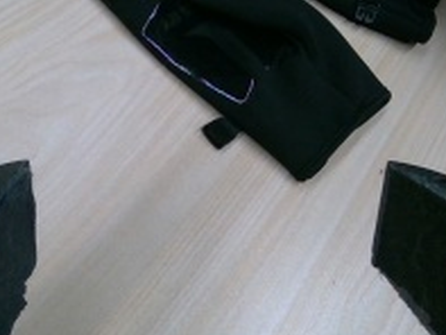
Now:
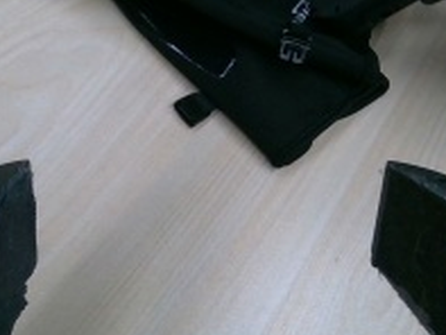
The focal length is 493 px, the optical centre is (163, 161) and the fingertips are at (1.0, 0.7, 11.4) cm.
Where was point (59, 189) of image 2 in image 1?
[75, 210]
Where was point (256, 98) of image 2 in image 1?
[277, 118]
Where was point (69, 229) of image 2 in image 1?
[83, 248]
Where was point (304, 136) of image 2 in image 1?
[324, 151]
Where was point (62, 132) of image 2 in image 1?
[77, 157]
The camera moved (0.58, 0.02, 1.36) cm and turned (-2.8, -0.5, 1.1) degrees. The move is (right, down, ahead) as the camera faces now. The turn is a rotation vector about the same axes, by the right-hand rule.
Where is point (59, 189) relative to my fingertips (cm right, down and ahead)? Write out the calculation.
Match in image 1: (75, 210)
Lens distortion: small
Without the rotation = (75, 210) rotated by (2.8, 0.5, -1.1) degrees = (80, 187)
Shift in x = 80 - 59 = 21 px
Pixels from centre = 80 - 163 = -83 px
Depth = (focal length · move right - pixels from centre · move ahead) / shift = (493 · 0.58 - (-83) · 1.36) / 21 = (285.94 - (-112.88)) / 21 = 398.82 / 21 = 19.0 cm
Right of the camera = (x - centre x) · depth / focal length = (59 - 163) · 19.0 / 493 = -4.0 cm
Down from the camera = (y - centre y) · depth / focal length = (189 - 161) · 19.0 / 493 = 1.1 cm
Offset = (right, down, depth) - fingertips = (-4.0, 1.1, 19.0) - (1.0, 0.7, 11.4) = (-5.0, 0.4, 7.6) cm
Between the fingers? no
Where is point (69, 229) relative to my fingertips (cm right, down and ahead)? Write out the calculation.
Match in image 1: (83, 248)
Lens distortion: small
Without the rotation = (83, 248) rotated by (2.8, 0.5, -1.1) degrees = (89, 225)
Shift in x = 89 - 69 = 20 px
Pixels from centre = 89 - 163 = -74 px
Depth = (focal length · move right - pixels from centre · move ahead) / shift = (493 · 0.58 - (-74) · 1.36) / 20 = (285.94 - (-100.64)) / 20 = 386.58 / 20 = 19.3 cm
Right of the camera = (x - centre x) · depth / focal length = (69 - 163) · 19.3 / 493 = -3.7 cm
Down from the camera = (y - centre y) · depth / focal length = (229 - 161) · 19.3 / 493 = 2.7 cm
Offset = (right, down, depth) - fingertips = (-3.7, 2.7, 19.3) - (1.0, 0.7, 11.4) = (-4.7, 2.0, 7.9) cm
Between the fingers? no
